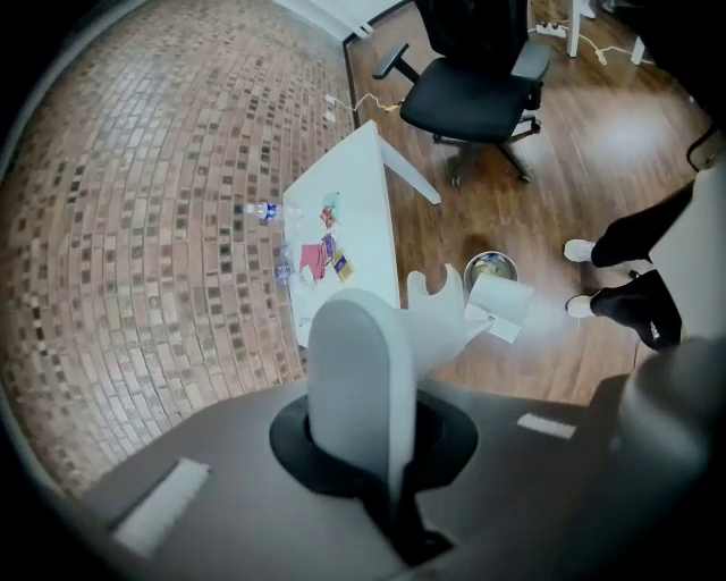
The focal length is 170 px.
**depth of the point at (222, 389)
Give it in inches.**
20.6 in

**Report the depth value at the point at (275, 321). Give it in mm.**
743 mm

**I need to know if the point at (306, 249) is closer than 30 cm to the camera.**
no

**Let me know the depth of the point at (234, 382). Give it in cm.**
56.6 cm

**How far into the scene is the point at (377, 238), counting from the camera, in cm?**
46.2 cm

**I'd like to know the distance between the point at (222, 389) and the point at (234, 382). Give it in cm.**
5.7 cm

